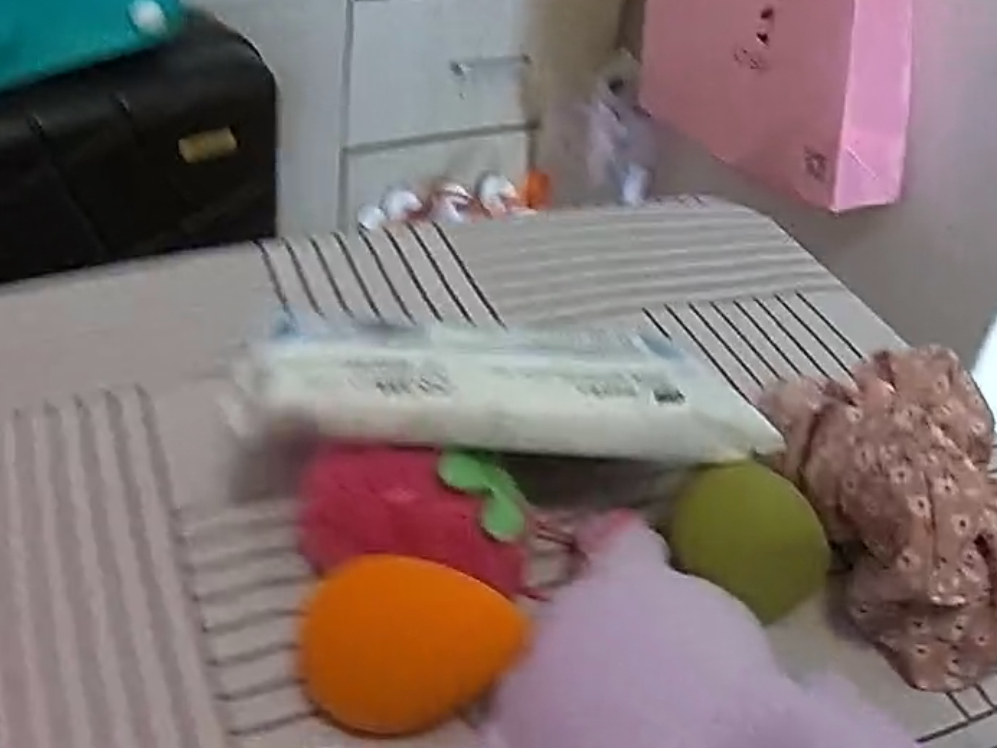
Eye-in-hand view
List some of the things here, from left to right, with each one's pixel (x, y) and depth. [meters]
1. orange toy: [389, 646], 0.218 m
2. white plastic packet: [617, 394], 0.261 m
3. green ball: [745, 529], 0.264 m

